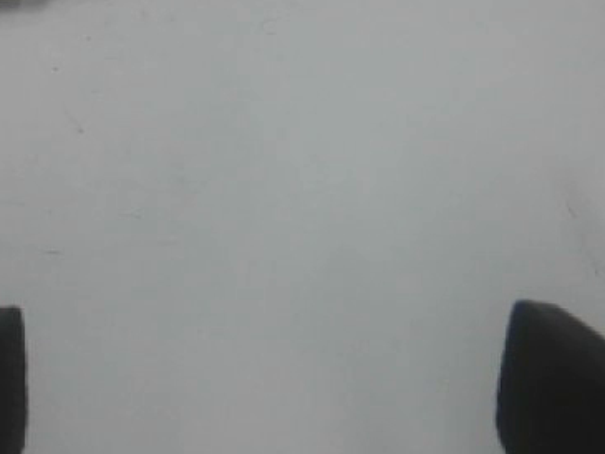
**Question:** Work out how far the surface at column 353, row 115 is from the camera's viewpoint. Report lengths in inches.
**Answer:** Maybe 18.4 in.

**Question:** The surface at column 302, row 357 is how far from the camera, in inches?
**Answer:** Looks like 15.1 in.

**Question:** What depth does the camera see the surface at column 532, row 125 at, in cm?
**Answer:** Depth: 46.5 cm.

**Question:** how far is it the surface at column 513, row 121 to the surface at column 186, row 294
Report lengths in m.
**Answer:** Best guess: 0.207 m.

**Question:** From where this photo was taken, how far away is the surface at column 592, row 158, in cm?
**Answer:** Its depth is about 45.2 cm.

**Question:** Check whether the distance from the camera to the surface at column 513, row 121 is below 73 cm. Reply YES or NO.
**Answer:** YES

